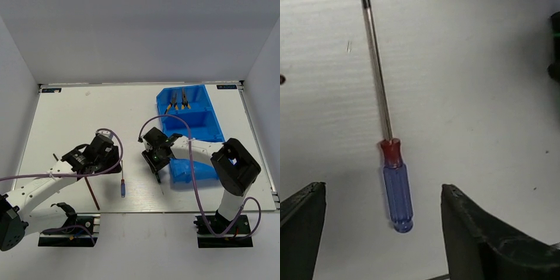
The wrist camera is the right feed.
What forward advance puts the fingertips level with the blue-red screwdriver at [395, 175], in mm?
62

